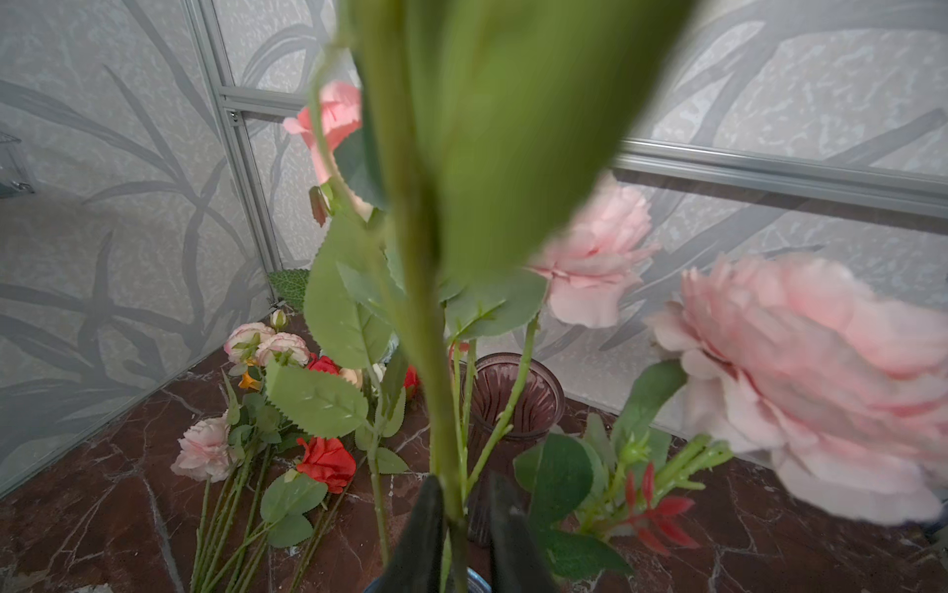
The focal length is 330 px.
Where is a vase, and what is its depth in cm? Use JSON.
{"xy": [541, 406], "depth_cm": 32.9}
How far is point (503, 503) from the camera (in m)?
0.078
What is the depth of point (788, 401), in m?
0.083
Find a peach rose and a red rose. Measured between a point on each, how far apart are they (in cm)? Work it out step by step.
Peach rose: at (587, 262), depth ≈ 11.0 cm
Red rose: at (327, 464), depth ≈ 41.2 cm
Difference in the image plane ≈ 28.9 cm
Depth difference = 41.2 - 11.0 = 30.2 cm
Total distance = sqrt(difference in the image plane^2 + depth difference^2) = sqrt(28.9^2 + 30.2^2) = 41.8 cm
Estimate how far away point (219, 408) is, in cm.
54.0
